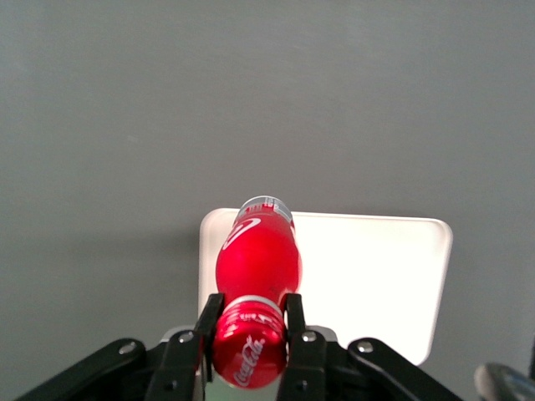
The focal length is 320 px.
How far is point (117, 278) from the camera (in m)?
0.46
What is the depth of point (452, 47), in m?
0.44
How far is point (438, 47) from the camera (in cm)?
44.2
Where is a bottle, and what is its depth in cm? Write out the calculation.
Location: (259, 259)
Edge pixels: (219, 290), (286, 293)
Size in pixels = √((286 - 219)² + (293 - 290)²) = 67 px
Real size ≈ 3.2 cm
Depth = focal length · real size / size in pixels = 320 · 3.2 / 67 = 15.3 cm
